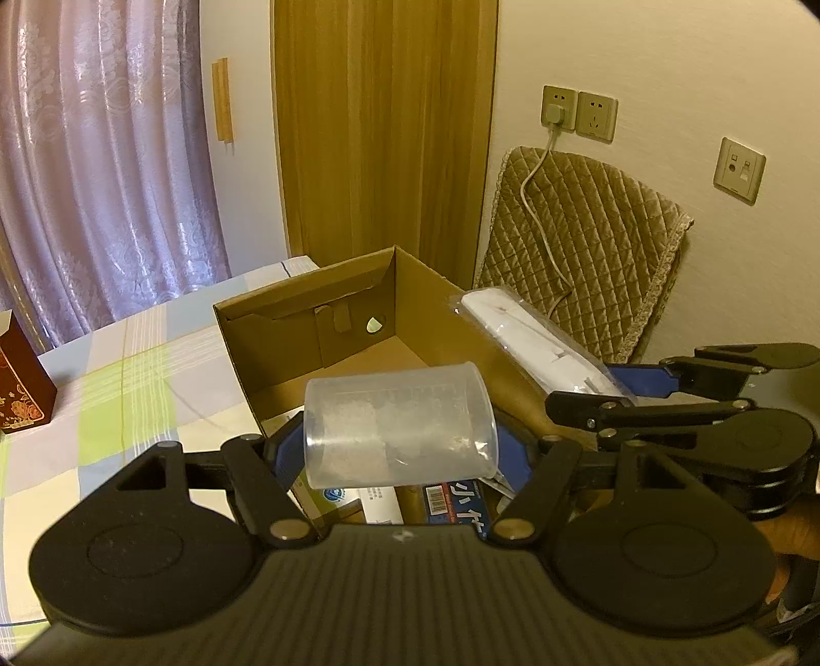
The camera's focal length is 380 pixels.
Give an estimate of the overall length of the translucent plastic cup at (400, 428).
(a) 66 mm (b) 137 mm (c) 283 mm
a
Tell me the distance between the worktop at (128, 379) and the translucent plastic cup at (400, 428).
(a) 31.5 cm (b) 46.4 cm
b
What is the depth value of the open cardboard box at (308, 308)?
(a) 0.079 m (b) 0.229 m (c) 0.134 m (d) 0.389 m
d
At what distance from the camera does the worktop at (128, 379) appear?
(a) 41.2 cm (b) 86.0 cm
a
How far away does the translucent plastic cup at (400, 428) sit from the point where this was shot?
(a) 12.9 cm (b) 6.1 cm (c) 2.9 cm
a
